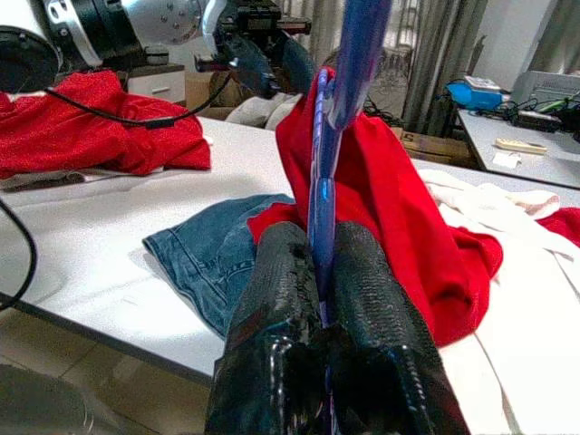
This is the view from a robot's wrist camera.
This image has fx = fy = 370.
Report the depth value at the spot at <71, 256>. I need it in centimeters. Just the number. 41.2
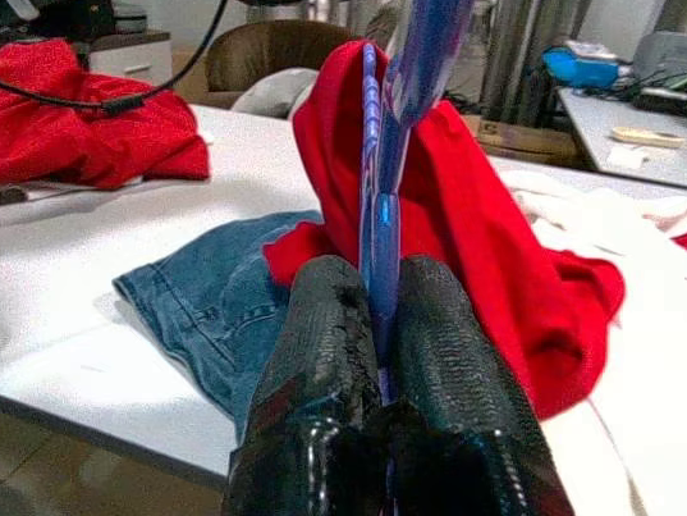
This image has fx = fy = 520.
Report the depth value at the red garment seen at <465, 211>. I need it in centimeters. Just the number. 25.1
